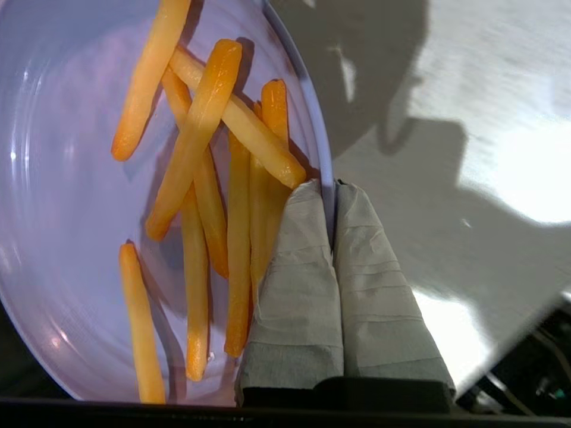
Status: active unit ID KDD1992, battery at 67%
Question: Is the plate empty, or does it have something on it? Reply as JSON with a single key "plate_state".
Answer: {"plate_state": "has something on it"}

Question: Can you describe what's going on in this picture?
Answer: A gripper with two fingers wrapped in greyish tape is at the edge of a pale purple plate holding several yellow-orange fries. The plate sits beside a shiny, light-coloured surface with dark shadows and bright reflections. A dark, cluttered area shows in the lower right corner.

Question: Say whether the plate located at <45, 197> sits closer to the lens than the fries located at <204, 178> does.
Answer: no

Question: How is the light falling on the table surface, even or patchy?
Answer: Patchy, with bright glare and shadows

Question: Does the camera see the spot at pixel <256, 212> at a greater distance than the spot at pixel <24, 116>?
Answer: no

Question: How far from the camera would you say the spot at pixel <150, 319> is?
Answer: Roughly 181 millimeters from the viewpoint.

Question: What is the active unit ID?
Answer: The active unit ID is KDD1992.

